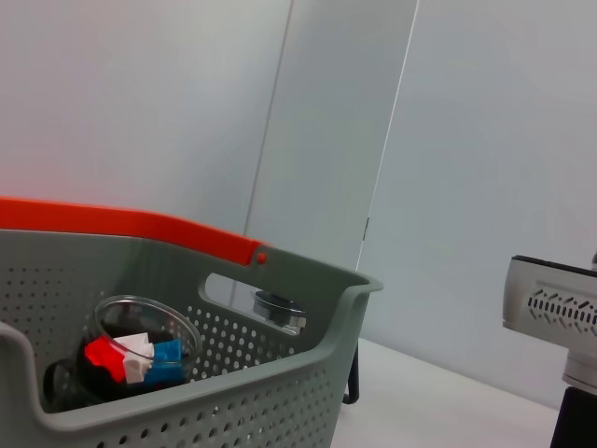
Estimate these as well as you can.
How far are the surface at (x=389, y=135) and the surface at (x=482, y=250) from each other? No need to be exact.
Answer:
approx 253 mm
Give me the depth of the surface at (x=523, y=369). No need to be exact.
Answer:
I'd estimate 863 mm.
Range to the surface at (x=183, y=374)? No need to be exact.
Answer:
Depth: 369 mm.
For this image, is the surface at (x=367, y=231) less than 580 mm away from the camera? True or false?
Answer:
False.
